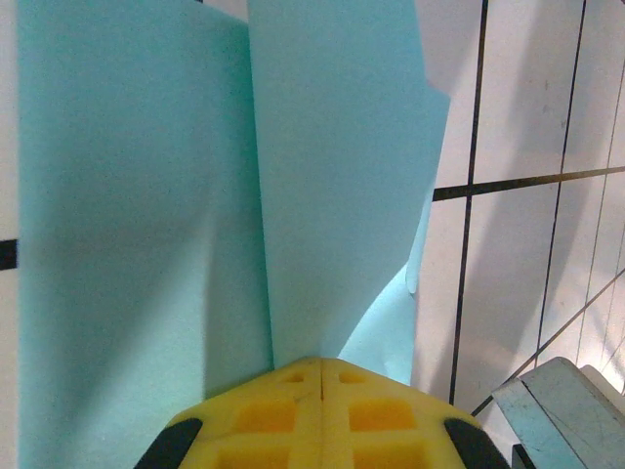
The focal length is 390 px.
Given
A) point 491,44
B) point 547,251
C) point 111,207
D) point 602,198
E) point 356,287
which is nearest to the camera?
point 111,207

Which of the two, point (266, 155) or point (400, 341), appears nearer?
point (266, 155)

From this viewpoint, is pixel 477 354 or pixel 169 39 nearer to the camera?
pixel 169 39

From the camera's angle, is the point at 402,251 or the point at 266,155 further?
the point at 402,251

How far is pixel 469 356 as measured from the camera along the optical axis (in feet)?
0.514

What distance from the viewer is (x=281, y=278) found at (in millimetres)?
81

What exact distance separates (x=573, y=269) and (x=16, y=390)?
11.24 inches

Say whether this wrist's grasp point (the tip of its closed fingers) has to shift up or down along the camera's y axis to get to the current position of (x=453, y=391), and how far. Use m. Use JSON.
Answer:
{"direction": "down", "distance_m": 0.027}

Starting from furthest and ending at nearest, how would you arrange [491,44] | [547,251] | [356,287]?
[547,251] → [491,44] → [356,287]

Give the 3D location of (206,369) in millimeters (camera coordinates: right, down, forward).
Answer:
(-20, 26, 74)

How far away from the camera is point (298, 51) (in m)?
0.077

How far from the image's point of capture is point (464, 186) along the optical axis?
0.131 m

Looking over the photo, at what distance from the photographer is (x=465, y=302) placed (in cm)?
14.6

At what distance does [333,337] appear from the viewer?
0.095m

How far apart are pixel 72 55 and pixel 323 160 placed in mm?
48

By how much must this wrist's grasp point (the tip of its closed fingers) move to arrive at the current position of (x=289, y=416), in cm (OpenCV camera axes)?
(-0.5, -0.1, -2.2)

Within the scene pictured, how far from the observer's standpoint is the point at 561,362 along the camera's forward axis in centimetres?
10.4

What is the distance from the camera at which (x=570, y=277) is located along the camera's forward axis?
0.244 m

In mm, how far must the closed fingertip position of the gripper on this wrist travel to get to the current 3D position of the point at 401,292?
37

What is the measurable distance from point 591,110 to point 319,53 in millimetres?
211

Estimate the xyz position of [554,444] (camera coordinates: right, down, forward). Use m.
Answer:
(0.058, 0.049, 0.091)

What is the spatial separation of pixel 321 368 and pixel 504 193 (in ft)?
0.371

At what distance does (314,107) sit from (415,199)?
0.148ft

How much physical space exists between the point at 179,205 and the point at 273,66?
32 mm

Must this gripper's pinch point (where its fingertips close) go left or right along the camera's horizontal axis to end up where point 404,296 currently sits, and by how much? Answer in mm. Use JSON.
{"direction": "right", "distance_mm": 27}

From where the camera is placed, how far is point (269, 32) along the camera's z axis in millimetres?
71

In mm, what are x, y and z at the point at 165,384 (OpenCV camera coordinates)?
(-26, 27, 69)
